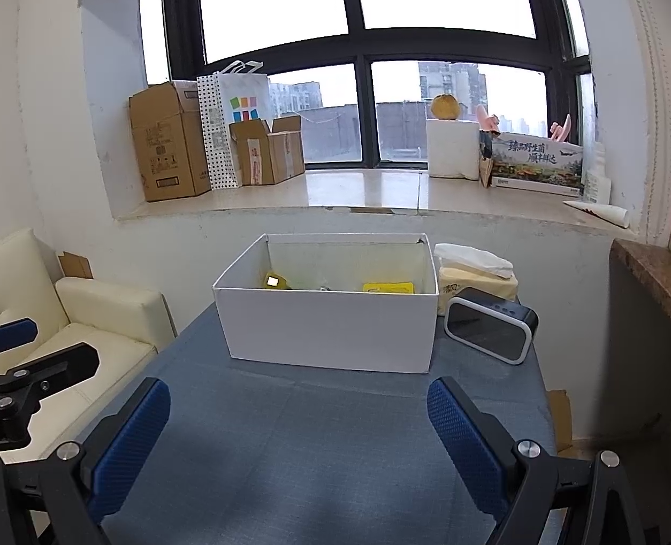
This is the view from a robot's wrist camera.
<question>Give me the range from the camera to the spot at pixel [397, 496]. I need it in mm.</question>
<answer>256 millimetres</answer>
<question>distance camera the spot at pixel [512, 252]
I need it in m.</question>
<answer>0.612 metres</answer>
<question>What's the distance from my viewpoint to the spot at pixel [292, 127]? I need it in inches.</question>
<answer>42.5 inches</answer>
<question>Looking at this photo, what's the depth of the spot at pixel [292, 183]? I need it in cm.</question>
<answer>96.5 centimetres</answer>
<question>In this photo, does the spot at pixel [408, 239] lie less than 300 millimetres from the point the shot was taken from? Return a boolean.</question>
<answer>False</answer>
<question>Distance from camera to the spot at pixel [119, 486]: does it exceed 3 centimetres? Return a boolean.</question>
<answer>True</answer>
